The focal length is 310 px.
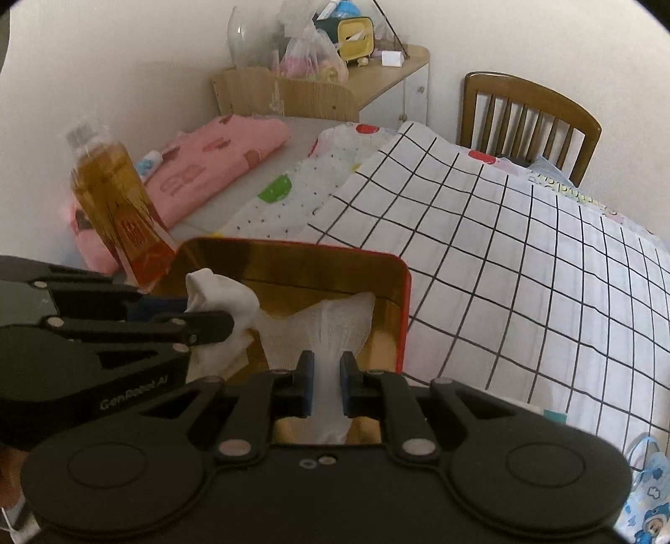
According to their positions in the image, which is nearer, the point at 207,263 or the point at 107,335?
the point at 107,335

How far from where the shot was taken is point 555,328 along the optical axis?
22.4 centimetres

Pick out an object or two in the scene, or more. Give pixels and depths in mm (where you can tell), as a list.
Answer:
- cluttered cabinet [377,71]: 640 mm
- white towel-like cloth [330,329]

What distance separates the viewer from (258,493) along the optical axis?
4.4cm

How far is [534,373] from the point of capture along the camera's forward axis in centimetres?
20.4

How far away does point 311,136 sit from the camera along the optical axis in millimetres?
460

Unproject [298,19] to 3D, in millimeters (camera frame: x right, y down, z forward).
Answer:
(-56, -484, 410)

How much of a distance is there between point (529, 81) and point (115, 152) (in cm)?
100.4

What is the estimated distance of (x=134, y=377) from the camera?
0.275ft

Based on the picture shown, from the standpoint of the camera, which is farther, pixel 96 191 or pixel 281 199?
pixel 281 199

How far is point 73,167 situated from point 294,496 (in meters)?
0.306

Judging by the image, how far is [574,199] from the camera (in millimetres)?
329

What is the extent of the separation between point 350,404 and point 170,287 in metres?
0.195

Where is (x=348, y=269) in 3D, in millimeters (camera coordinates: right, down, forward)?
(14, -12, 232)

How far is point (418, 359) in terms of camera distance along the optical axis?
0.227 m

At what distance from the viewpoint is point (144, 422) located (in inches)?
2.27

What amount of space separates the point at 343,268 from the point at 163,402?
0.584 feet

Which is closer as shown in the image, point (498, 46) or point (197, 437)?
point (197, 437)
